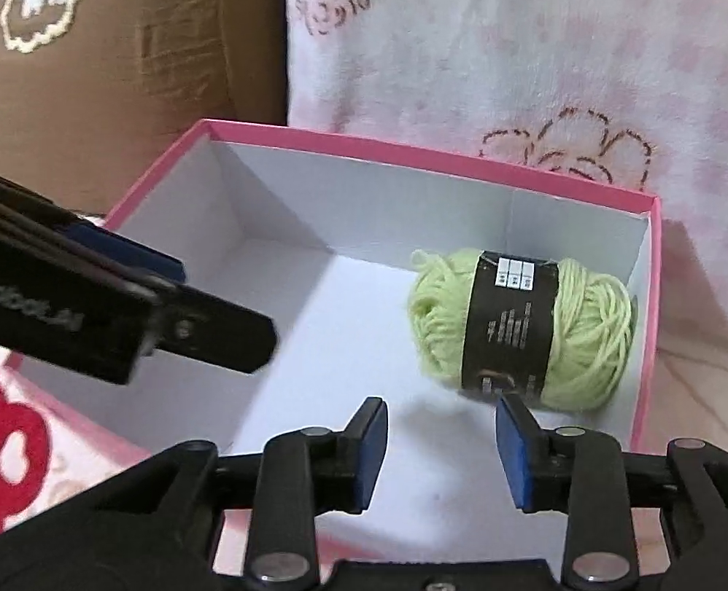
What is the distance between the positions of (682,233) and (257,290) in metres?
0.275

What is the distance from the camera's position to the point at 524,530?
242 millimetres

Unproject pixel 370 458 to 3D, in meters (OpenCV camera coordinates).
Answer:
(0.001, 0.033, 0.109)

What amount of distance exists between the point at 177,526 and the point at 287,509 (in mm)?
16

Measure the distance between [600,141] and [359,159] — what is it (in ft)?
0.439

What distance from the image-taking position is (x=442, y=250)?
0.333 metres

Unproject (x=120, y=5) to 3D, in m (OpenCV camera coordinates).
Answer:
(-0.171, -0.191, 0.303)

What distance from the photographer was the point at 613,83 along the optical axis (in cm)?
23.0

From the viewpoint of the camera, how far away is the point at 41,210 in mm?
174

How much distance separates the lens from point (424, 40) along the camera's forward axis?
10.07 inches

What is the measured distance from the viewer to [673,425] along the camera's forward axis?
0.266 m

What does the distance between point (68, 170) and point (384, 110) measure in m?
0.295

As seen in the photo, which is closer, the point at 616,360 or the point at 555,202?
the point at 616,360

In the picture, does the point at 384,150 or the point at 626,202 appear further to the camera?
the point at 384,150

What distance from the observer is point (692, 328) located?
0.922 ft

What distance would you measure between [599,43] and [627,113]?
3.9 centimetres

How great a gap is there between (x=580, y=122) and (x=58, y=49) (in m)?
0.376

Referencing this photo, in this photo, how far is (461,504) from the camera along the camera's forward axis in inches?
10.16

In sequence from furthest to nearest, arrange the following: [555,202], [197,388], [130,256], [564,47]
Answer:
1. [197,388]
2. [555,202]
3. [564,47]
4. [130,256]

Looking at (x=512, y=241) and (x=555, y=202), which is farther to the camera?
(x=512, y=241)

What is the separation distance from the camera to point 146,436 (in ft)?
1.039

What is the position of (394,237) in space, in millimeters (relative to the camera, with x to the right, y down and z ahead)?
(19, -37, 344)

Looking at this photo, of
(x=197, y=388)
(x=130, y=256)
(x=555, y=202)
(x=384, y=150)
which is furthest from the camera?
(x=197, y=388)
